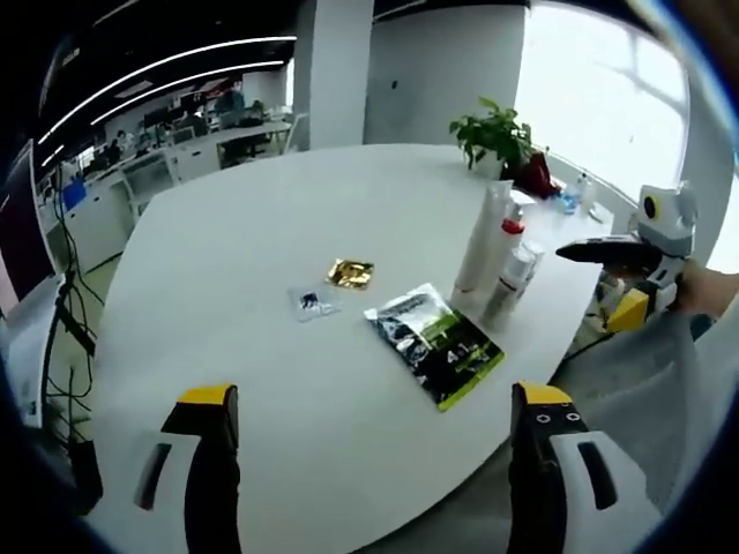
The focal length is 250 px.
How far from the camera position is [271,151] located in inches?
102.57

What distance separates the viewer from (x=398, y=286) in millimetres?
367

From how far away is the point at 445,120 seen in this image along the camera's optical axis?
7.711 ft

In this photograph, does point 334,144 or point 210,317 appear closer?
point 210,317

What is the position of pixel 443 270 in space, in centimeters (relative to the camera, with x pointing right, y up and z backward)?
(11.7, 1.0, -40.2)

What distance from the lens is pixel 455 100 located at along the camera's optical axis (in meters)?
2.123

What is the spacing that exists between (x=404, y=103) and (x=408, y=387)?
3.395m

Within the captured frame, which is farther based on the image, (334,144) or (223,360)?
(334,144)

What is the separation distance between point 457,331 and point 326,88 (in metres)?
2.875

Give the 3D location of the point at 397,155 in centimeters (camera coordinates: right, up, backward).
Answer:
(10.6, 55.8, -102.4)

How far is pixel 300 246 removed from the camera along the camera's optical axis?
42.9 cm

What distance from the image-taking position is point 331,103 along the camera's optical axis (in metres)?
2.244

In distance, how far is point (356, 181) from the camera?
0.698m

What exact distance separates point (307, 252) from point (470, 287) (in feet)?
0.900

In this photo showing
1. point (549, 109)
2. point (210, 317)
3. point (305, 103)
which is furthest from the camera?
point (305, 103)

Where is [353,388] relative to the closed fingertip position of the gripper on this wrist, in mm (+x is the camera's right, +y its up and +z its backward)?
(-20, -69, -119)

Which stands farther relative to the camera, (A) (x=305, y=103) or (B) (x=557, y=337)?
(A) (x=305, y=103)

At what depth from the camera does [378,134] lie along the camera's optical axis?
3201mm

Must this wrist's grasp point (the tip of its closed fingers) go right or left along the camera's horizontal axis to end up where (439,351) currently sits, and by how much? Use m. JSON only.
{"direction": "right", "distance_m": 0.080}

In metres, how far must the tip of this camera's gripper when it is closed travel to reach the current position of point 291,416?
0.151

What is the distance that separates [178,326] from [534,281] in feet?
2.019

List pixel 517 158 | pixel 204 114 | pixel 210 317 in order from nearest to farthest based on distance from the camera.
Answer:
pixel 210 317
pixel 517 158
pixel 204 114

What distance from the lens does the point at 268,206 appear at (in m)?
0.550

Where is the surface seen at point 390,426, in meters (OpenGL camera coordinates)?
(0.016, -0.150, -0.212)

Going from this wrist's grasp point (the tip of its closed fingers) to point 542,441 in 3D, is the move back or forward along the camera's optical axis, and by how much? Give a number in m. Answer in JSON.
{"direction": "back", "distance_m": 0.077}

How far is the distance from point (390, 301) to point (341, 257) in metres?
0.126

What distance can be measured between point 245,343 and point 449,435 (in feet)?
0.855
